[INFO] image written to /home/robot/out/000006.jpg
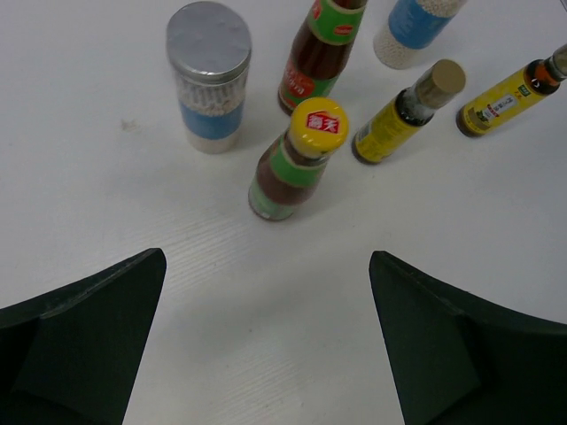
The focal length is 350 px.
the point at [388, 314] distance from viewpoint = 5.0 inches
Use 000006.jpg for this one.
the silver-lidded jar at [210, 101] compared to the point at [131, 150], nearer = the silver-lidded jar at [210, 101]
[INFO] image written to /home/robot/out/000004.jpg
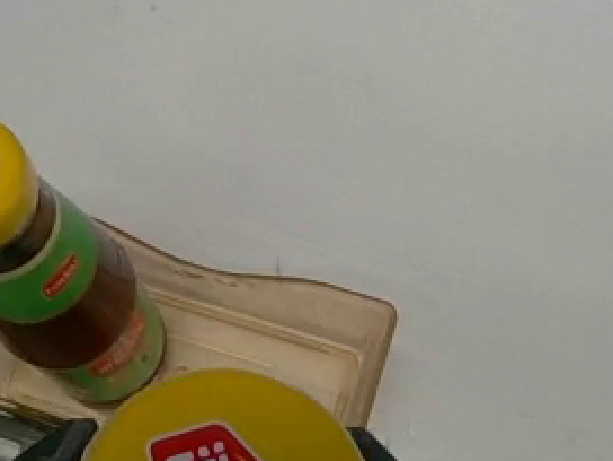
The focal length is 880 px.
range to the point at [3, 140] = 8.3 inches
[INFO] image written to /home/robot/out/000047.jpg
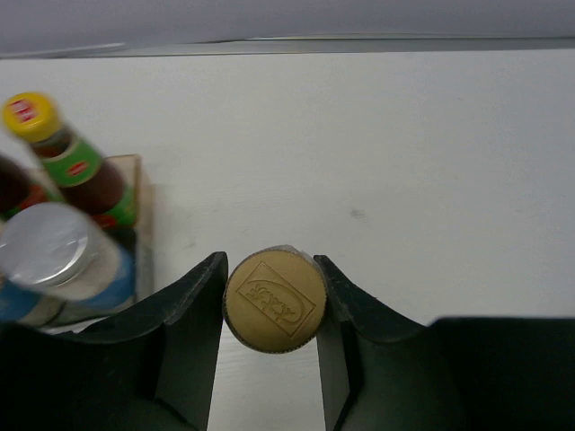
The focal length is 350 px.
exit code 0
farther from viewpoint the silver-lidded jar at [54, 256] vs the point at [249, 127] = the point at [249, 127]
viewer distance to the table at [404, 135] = 18.3 inches
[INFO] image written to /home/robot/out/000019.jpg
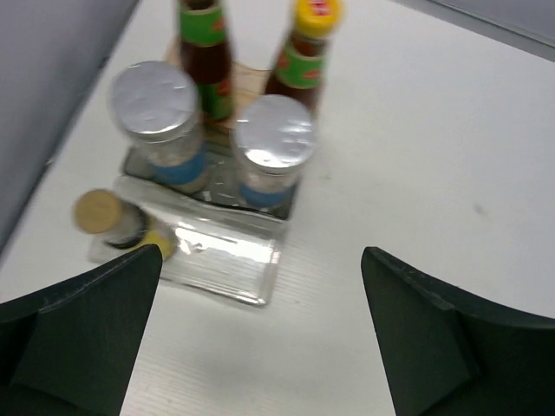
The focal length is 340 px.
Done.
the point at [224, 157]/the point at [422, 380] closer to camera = the point at [422, 380]
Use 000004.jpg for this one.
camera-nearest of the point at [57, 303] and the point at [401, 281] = the point at [57, 303]
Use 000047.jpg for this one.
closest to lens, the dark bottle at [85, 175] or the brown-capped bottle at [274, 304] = the brown-capped bottle
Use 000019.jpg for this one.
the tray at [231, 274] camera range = 14.2 inches
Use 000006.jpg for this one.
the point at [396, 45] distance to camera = 15.3 inches
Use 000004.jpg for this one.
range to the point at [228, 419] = 4.3 inches
